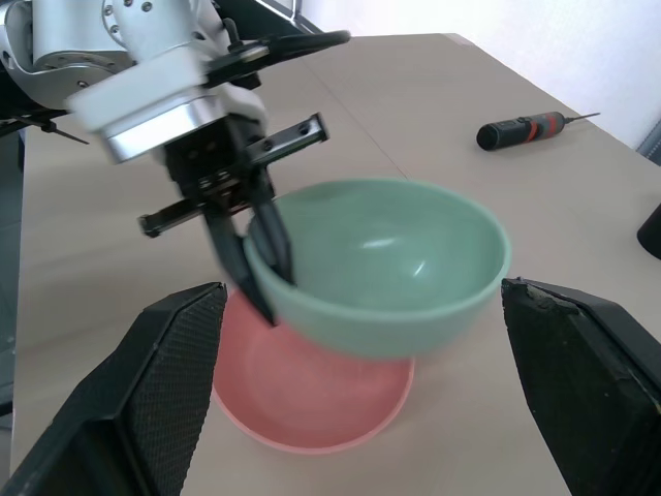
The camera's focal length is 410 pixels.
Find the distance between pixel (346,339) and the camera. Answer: approximately 7.1 inches
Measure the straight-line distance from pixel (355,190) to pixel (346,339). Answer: approximately 4.3 inches
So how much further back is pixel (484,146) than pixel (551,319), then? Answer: approximately 18.6 inches
